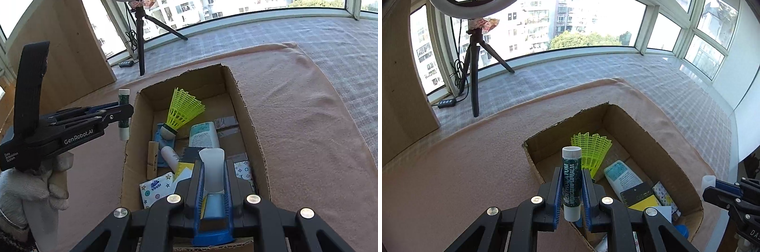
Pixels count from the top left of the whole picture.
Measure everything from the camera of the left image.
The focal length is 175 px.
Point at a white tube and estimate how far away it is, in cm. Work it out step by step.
Position in the image: (204, 135)
Edges: (189, 134), (217, 134)
Size in pixels = 217 - 189 = 28 px
Physical size ≈ 4.2 cm
Distance from the camera = focal length · physical size / size in pixels = 175 · 4.2 / 28 = 26.2 cm
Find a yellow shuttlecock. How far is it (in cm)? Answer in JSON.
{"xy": [184, 106], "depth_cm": 26.0}
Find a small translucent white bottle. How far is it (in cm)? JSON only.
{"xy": [211, 167], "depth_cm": 12.5}
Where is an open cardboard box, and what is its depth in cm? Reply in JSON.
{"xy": [242, 105], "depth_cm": 23.2}
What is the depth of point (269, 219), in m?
0.062
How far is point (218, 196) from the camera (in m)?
0.185
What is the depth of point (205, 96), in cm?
32.5
